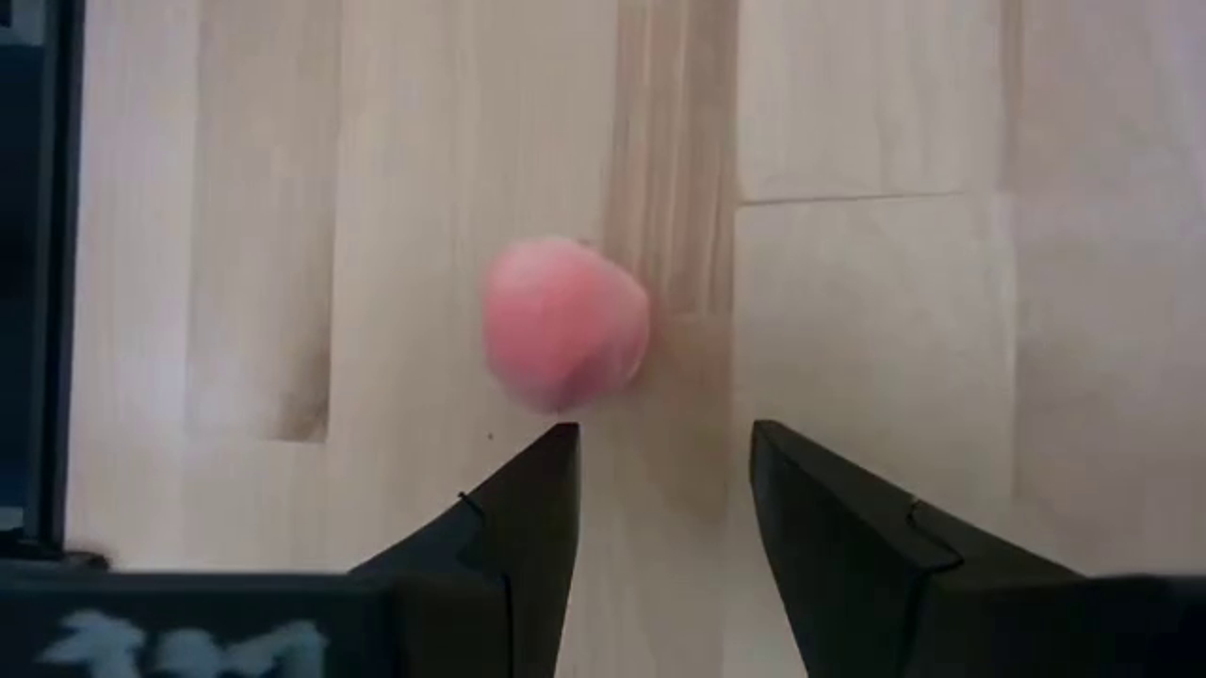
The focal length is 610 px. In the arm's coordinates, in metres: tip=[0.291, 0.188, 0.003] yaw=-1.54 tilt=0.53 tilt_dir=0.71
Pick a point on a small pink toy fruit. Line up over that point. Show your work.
Small pink toy fruit: pixel (564, 322)
Where the gripper would land: (679, 438)
Error right in the picture ≈ -0.017 m
Error up in the picture ≈ 0.022 m
Picture right, in the arm's axes = (cos(yaw), sin(yaw)) = (cos(-1.54), sin(-1.54)) = (0.031, -1.000)
Picture up, in the arm's axes = (-sin(yaw), cos(yaw)) = (1.000, 0.031)
Move = error right · picture right + error up · picture up = -0.017 · (0.031, -1.000) + 0.022 · (1.000, 0.031) = (0.021, 0.018) m
Goal = tip + move = (0.291, 0.188) + (0.021, 0.018) = (0.312, 0.206) m
Distance to move = √(0.021² + 0.018²) = 0.028 m
Lined up already (within 0.02 m)? 0.028 ≥ 0.02, so no
